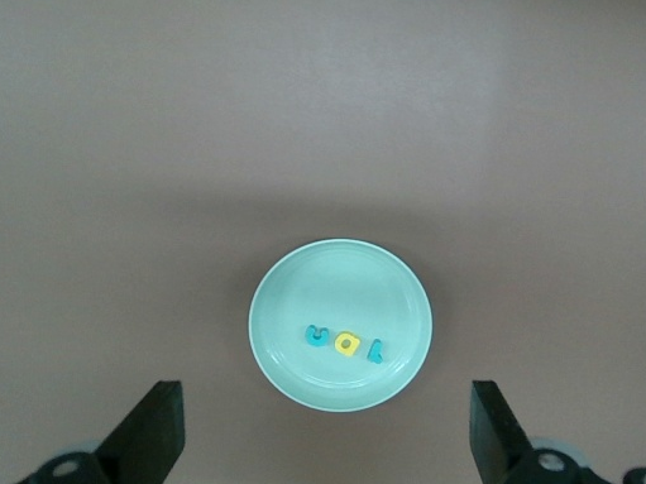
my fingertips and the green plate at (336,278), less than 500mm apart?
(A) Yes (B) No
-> (A)
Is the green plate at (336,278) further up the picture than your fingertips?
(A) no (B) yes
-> (B)
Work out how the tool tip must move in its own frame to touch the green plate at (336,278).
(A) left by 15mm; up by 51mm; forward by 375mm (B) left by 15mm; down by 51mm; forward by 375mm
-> (B)
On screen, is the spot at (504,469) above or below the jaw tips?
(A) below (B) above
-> (A)
